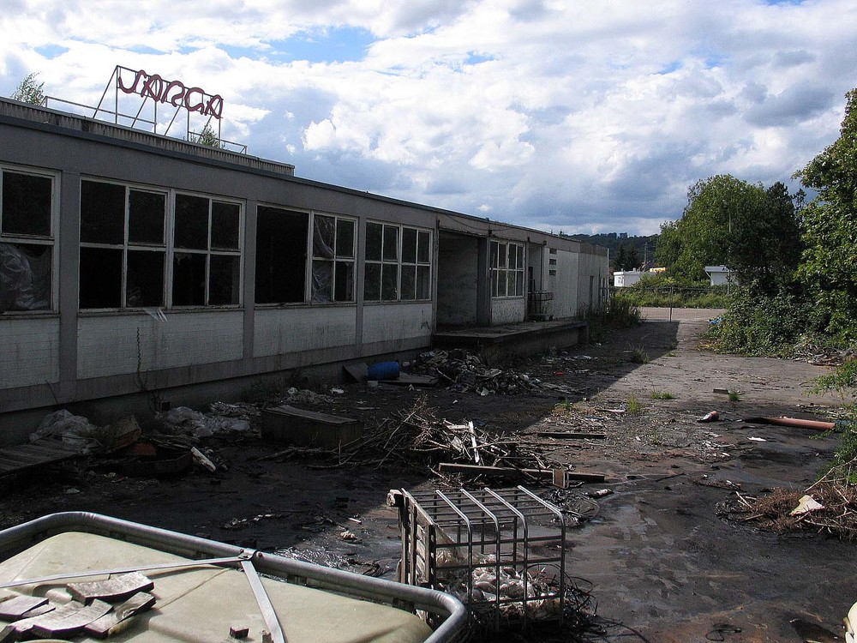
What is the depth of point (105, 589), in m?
2.385
